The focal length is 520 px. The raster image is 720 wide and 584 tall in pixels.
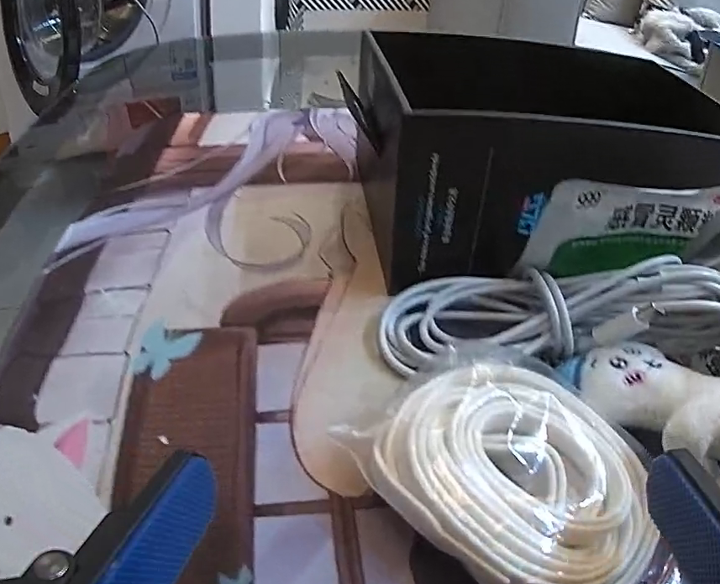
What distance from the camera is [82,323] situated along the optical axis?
183mm

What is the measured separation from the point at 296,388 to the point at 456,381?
54 mm

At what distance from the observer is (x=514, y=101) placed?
0.864ft

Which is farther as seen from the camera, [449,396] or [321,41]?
[321,41]

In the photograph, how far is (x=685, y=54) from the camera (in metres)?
0.999

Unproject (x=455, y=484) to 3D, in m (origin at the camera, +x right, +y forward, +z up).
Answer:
(0.022, 0.114, -0.045)

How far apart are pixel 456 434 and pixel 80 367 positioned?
0.134 metres

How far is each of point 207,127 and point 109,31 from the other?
104.4cm

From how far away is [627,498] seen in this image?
11.2 centimetres

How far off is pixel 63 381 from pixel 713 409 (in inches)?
8.15

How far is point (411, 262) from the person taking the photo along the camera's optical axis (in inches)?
7.36

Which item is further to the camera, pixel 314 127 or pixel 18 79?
pixel 18 79

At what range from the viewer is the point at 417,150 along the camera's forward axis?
0.157 m

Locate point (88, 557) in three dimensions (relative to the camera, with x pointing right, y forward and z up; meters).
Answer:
(-0.046, 0.068, -0.042)

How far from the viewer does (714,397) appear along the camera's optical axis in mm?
114

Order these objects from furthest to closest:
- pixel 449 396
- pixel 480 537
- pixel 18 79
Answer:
pixel 18 79, pixel 449 396, pixel 480 537

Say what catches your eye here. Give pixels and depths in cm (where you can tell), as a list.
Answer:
- bagged white rope coil [512, 493]
- green-white medicine packet [622, 225]: 15.6 cm
- white plush toy [714, 409]: 11.1 cm
- open black box [465, 179]: 16.6 cm
- printed mat [202, 384]: 16.4 cm

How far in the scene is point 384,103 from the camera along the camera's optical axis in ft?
0.596
